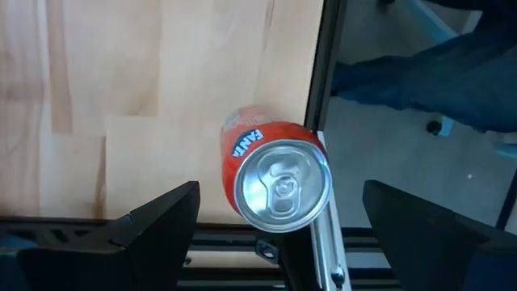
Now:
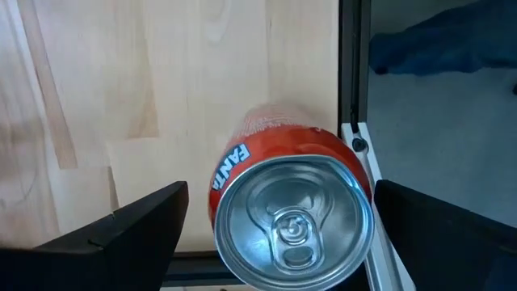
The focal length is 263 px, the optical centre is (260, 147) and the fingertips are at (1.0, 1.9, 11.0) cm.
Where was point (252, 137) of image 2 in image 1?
[263, 125]
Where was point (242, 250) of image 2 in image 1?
[248, 200]
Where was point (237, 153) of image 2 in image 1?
[253, 135]
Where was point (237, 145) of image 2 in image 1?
[252, 130]
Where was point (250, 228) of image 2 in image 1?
[257, 184]
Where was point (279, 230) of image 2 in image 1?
[275, 187]
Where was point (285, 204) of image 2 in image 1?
[281, 170]
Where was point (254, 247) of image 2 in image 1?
[256, 198]
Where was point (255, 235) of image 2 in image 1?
[259, 190]
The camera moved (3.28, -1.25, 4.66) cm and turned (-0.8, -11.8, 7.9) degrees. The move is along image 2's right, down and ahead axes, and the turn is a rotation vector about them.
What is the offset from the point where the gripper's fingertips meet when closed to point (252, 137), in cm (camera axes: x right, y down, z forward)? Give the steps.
Same point in image 1: (263, 125)
Lens distortion: small
Corrected for the turn = (263, 125) rotated by (0.8, 11.8, -7.9) degrees = (315, 117)
Disparity in x = 315 - 252 = 63 px
Pixels from centre = 315 - 260 = 55 px
Depth = (focal length * move right - pixels from centre * move ahead) / disparity = (263 * 3.28 - 55 * 4.66) / 63 = (862.64 - 256.3) / 63 = 606.34 / 63 = 9.6 cm
Right of the camera = (x - centre x) * depth / focal length = (252 - 260) * 9.6 / 263 = -0.3 cm
Down from the camera = (y - centre y) * depth / focal length = (137 - 147) * 9.6 / 263 = -0.4 cm
Offset = (right, down, depth) - fingertips = (-0.3, -0.4, 9.6) - (1.0, 1.9, 11.0) = (-1.3, -2.3, -1.4) cm
Would the fingertips close on that exact spot? no
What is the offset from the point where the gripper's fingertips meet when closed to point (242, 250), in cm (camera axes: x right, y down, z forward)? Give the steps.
Same point in image 1: (248, 200)
Lens distortion: small
Corrected for the turn = (248, 200) rotated by (0.8, 11.8, -7.9) degrees = (310, 194)
Disparity in x = 310 - 242 = 68 px
Pixels from centre = 310 - 260 = 50 px
Depth = (focal length * move right - pixels from centre * move ahead) / disparity = (263 * 3.28 - 50 * 4.66) / 68 = (862.64 - 233) / 68 = 629.64 / 68 = 9.3 cm
Right of the camera = (x - centre x) * depth / focal length = (242 - 260) * 9.3 / 263 = -0.6 cm
Down from the camera = (y - centre y) * depth / focal length = (250 - 147) * 9.3 / 263 = 3.6 cm
Offset = (right, down, depth) - fingertips = (-0.6, 3.6, 9.3) - (1.0, 1.9, 11.0) = (-1.6, 1.7, -1.7) cm
Would the fingertips close on that exact spot? maybe
